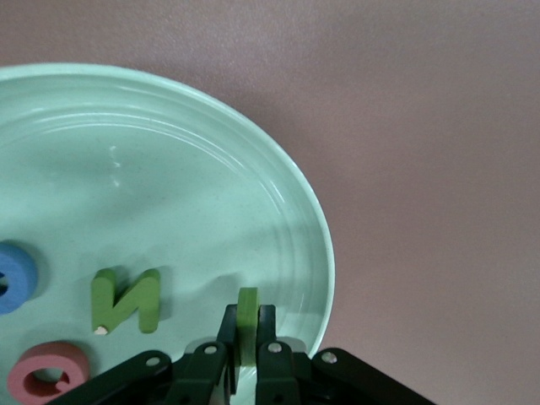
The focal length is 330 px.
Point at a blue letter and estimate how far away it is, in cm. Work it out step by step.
Location: (13, 278)
Opposite edges: (18, 247), (18, 306)
Span in pixels = 306 − 247 = 59 px
Actual span ≈ 2.6 cm
Depth = focal length × actual span / span in pixels = 330 × 2.6 / 59 = 14.5 cm
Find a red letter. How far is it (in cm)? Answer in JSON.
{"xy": [50, 372], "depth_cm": 15.9}
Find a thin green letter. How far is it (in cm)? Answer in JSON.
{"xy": [246, 301], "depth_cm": 14.8}
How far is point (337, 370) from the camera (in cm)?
10.2
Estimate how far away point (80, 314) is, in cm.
15.5
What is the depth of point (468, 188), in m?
0.194
